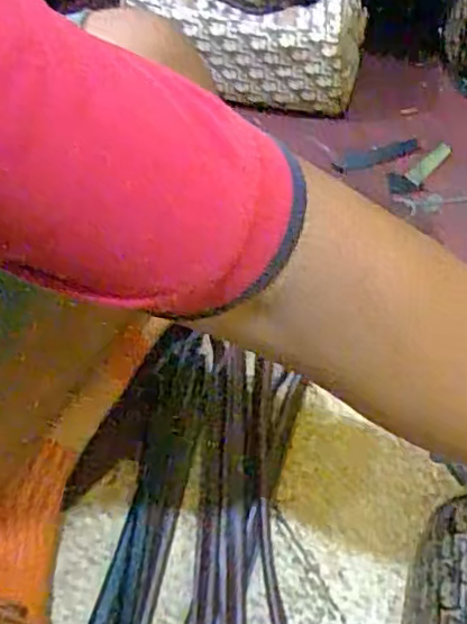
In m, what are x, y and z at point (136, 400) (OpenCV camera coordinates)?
(-0.071, 0.066, 0.567)

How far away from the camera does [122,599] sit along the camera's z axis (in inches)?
20.29

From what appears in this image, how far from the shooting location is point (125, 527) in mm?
536

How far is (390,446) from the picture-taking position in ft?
1.772

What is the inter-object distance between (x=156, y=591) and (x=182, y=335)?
185 millimetres

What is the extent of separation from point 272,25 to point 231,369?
335 millimetres

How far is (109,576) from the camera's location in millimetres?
524

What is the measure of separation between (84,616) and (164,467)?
0.107 m

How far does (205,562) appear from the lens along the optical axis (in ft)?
1.694

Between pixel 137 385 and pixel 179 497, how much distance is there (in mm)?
92

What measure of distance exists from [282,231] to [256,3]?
0.517 meters

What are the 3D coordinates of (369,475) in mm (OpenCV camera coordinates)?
(105, 122, 533)

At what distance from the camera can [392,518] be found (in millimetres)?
514

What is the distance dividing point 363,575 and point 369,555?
0.045ft

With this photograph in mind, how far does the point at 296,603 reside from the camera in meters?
0.494

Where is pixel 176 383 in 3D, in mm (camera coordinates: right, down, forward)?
(-41, 54, 569)

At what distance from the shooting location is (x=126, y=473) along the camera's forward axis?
21.57 inches

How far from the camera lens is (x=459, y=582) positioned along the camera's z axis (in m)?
0.380
